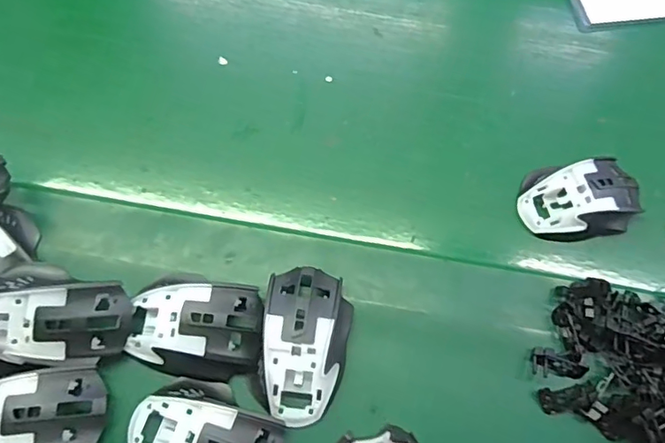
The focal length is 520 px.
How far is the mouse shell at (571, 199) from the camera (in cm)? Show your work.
Edges: (516, 210), (639, 190)
Real span ≈ 11.9 cm
Apparent span = √((639 - 516)² + (210 - 190)²) = 125 px
Distance from the camera = focal length · real span / apparent span = 520 · 11.9 / 125 = 49.5 cm
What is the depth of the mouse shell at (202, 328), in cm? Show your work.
Edges: (126, 340), (261, 340)
Real span ≈ 10.8 cm
Apparent span = 261 - 126 = 135 px
Distance from the camera = focal length · real span / apparent span = 520 · 10.8 / 135 = 41.6 cm
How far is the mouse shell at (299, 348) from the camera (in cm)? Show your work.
Edges: (310, 267), (295, 429)
Real span ≈ 13.0 cm
Apparent span = √((310 - 295)² + (429 - 267)²) = 163 px
Distance from the camera = focal length · real span / apparent span = 520 · 13.0 / 163 = 41.5 cm
